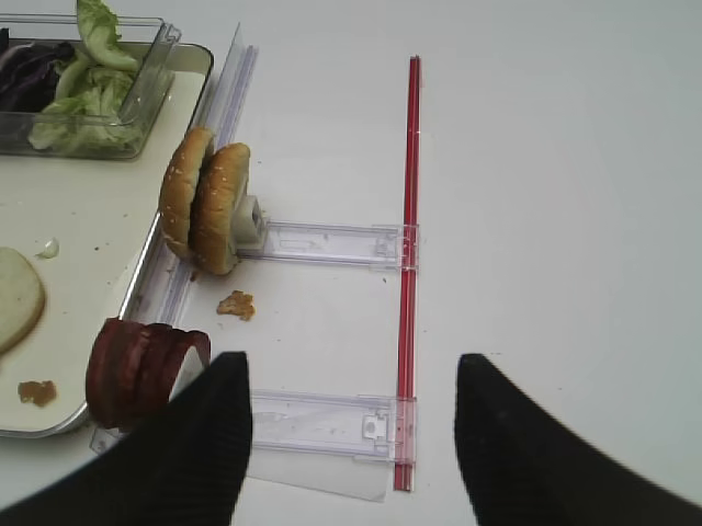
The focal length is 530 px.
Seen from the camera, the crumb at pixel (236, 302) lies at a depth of 37.5 cm.
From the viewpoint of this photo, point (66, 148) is 44.7 cm away.
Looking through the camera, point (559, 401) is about 33.4 cm away.
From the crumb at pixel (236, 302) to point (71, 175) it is 19.1 cm.
